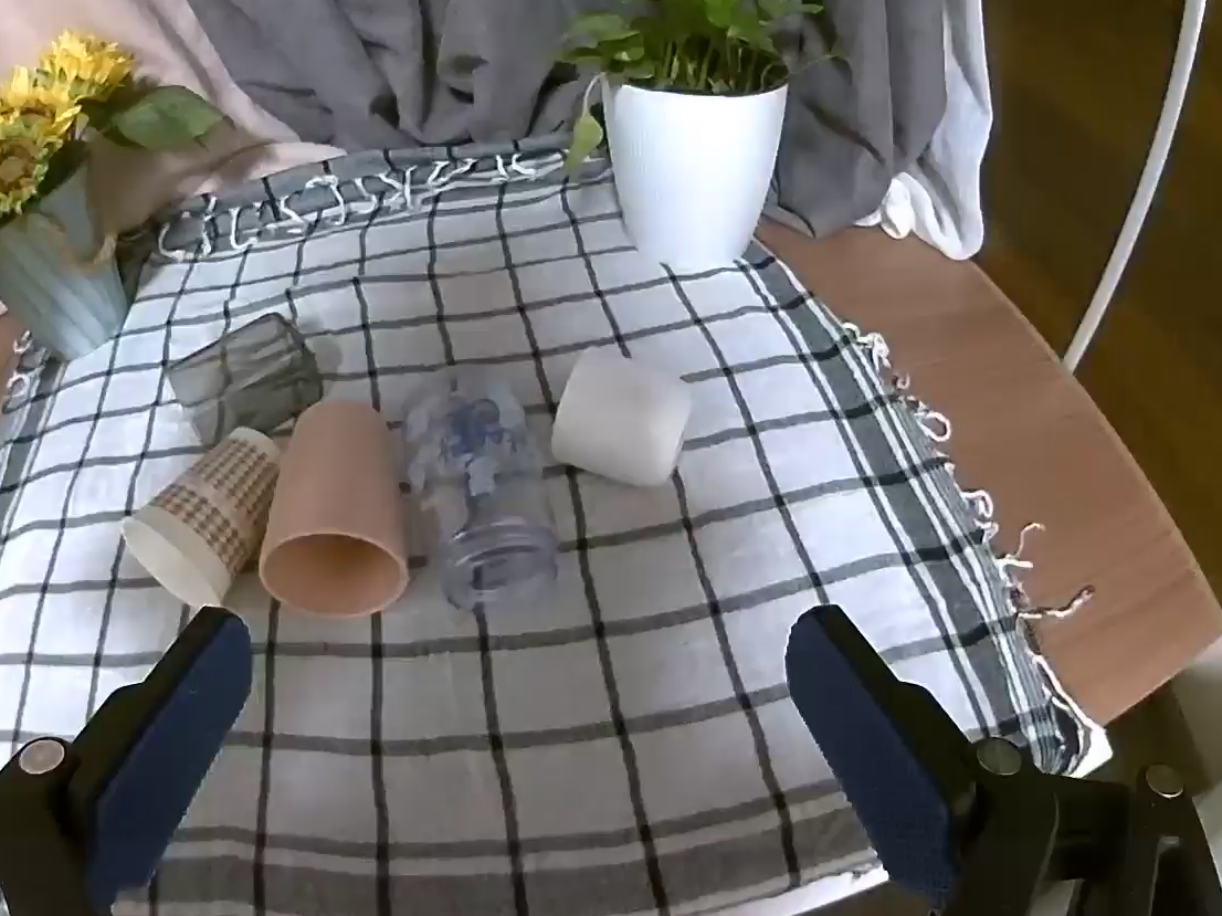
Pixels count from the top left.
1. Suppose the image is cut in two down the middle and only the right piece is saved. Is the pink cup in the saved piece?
no
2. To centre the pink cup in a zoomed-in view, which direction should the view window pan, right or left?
left
